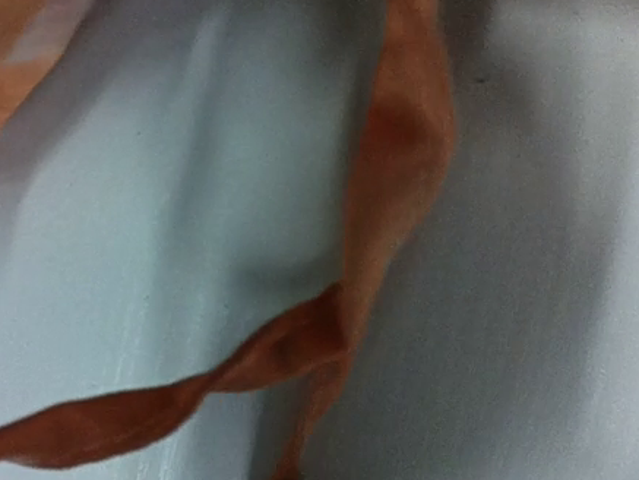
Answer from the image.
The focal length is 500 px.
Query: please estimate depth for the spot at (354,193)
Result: 0.099 m
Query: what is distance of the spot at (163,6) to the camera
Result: 0.112 m
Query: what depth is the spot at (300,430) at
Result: 0.097 m
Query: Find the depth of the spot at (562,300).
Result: 0.089 m
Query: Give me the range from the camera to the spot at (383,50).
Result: 0.100 m
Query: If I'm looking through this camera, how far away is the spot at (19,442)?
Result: 0.110 m
